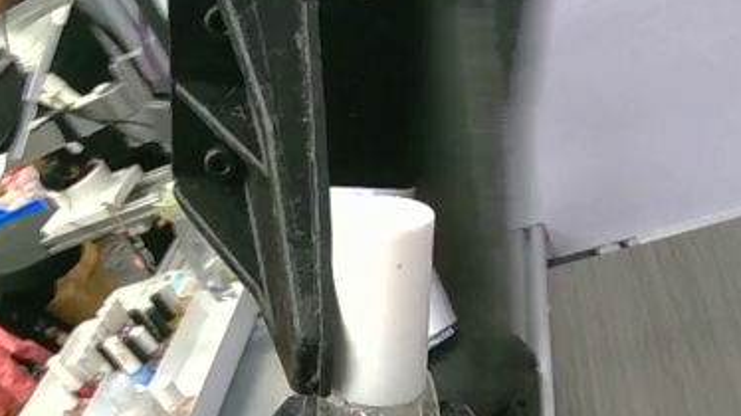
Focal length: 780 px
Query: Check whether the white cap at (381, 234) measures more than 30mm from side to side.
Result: Nope.
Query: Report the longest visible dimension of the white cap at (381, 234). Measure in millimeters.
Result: It comes to about 32mm.
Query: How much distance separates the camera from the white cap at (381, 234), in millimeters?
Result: That's 115mm.
